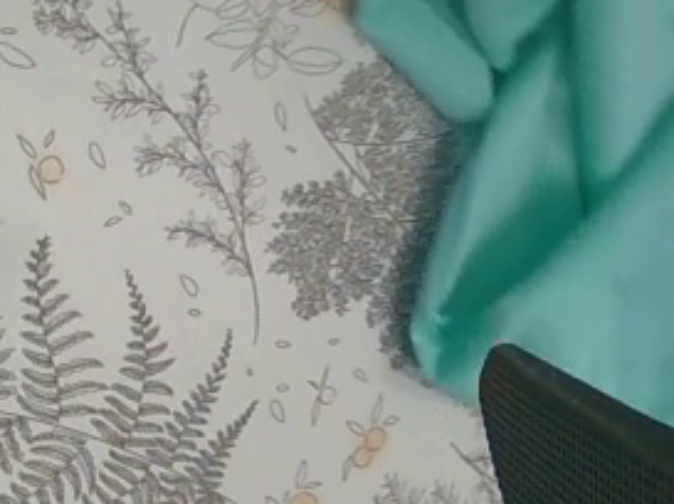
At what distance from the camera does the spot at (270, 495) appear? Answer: Roughly 331 millimeters.
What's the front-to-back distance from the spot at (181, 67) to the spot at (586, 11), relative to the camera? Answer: Roughly 44 millimeters.
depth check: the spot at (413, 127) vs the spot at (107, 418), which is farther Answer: The spot at (413, 127).
